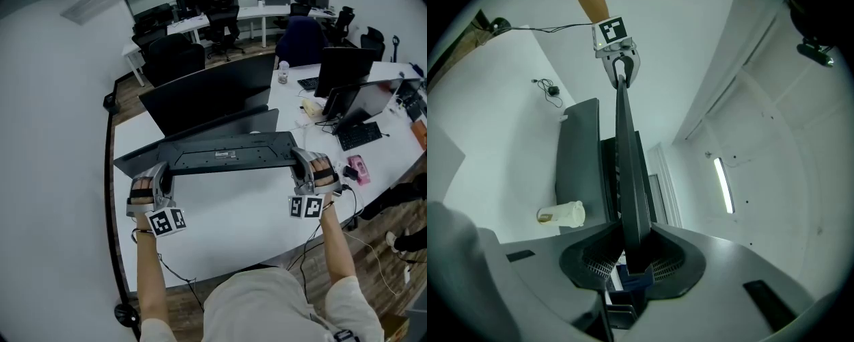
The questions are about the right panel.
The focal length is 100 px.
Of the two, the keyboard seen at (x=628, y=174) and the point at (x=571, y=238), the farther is the keyboard seen at (x=628, y=174).
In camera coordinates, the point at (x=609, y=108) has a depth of 1.57 m.
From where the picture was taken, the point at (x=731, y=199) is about 1.74 m away.
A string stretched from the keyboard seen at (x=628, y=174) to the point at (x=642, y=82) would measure 1.74 m.
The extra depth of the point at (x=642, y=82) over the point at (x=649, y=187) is 0.71 m.
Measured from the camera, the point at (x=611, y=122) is 1.93 m away.
